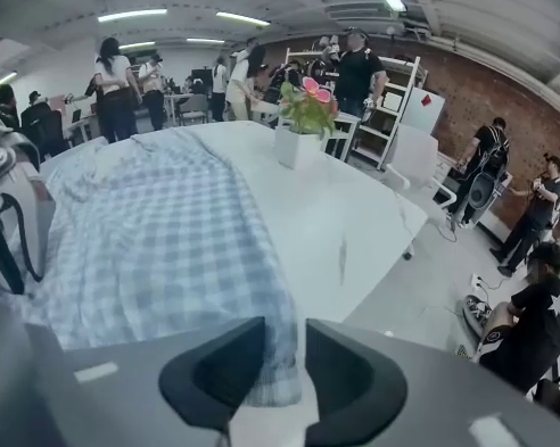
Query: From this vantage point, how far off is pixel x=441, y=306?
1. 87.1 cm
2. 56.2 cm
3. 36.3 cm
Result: 1.
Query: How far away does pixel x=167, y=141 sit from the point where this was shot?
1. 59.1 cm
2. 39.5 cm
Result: 2.
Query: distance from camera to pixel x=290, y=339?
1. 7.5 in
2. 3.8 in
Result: 2.
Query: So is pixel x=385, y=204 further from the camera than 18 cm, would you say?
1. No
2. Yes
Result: 2.
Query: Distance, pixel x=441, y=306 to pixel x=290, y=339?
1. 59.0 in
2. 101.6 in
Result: 1.
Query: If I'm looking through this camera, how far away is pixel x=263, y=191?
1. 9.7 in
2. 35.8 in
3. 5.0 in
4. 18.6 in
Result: 1.
